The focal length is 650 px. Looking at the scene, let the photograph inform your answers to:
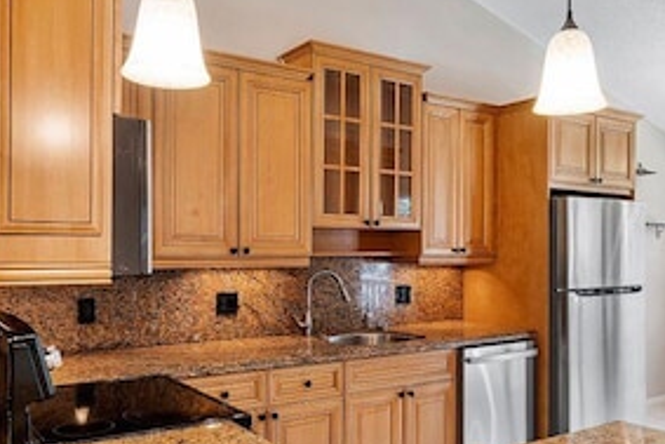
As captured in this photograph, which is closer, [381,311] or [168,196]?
[168,196]

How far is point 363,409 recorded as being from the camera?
3.16 metres

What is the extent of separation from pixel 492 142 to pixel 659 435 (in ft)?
10.1

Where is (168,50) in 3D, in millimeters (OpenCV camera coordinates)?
(-372, -389, 1501)

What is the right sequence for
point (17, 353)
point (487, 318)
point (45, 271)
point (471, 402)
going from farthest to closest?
point (487, 318)
point (471, 402)
point (45, 271)
point (17, 353)

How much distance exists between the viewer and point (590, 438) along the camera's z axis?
138 cm

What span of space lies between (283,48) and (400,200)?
110 cm

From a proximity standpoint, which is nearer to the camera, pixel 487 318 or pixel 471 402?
pixel 471 402

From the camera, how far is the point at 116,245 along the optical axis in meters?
1.88

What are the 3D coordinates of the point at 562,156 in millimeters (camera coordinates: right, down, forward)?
(1447, -407, 4025)

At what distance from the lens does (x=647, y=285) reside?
5.79 meters

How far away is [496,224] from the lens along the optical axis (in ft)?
14.0

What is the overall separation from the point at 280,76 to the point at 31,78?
180 centimetres

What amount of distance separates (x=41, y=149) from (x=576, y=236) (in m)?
3.18

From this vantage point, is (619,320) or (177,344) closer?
(177,344)

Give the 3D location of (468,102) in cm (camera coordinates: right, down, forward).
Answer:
(88, -76, 416)

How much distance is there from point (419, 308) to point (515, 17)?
2.17 meters

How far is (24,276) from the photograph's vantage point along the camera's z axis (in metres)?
1.70

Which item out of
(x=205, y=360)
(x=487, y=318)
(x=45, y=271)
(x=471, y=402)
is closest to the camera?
(x=45, y=271)

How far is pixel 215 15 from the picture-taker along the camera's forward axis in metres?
3.53

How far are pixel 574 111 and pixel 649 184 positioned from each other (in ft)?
15.2

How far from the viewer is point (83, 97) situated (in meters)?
1.76

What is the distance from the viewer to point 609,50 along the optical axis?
4.63 meters
